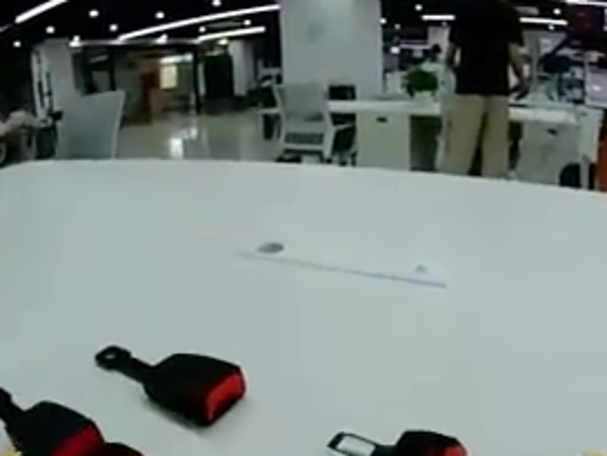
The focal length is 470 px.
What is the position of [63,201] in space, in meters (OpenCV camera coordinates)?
(-0.598, -0.075, 1.071)

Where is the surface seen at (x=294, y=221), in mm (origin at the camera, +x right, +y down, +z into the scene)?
(-16, -12, 843)

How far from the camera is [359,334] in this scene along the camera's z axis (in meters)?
0.46

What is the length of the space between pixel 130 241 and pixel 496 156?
98.25 inches

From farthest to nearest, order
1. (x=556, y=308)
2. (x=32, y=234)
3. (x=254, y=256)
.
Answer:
(x=32, y=234)
(x=254, y=256)
(x=556, y=308)

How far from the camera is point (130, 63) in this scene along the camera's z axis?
6.28 metres

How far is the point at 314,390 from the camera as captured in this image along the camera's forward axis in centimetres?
37.9

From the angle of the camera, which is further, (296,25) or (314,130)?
(296,25)

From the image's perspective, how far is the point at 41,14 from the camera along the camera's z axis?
219.08 inches

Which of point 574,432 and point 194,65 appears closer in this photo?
point 574,432

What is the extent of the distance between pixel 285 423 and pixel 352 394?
0.07 m

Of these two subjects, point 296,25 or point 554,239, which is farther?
point 296,25

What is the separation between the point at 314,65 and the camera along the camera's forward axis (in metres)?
5.38

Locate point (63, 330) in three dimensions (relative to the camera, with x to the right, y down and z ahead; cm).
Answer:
(-26.7, 11.1, 46.8)

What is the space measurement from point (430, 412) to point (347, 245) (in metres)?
0.38

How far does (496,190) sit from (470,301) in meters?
0.64

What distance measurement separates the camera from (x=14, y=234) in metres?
0.83

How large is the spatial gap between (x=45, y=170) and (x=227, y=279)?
133.2 cm

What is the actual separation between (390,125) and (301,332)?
3036 mm

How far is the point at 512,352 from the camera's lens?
417 mm

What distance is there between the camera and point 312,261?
653mm

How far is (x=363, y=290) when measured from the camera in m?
0.56

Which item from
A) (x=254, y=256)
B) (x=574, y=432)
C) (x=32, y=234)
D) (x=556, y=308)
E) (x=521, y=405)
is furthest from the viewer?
(x=32, y=234)
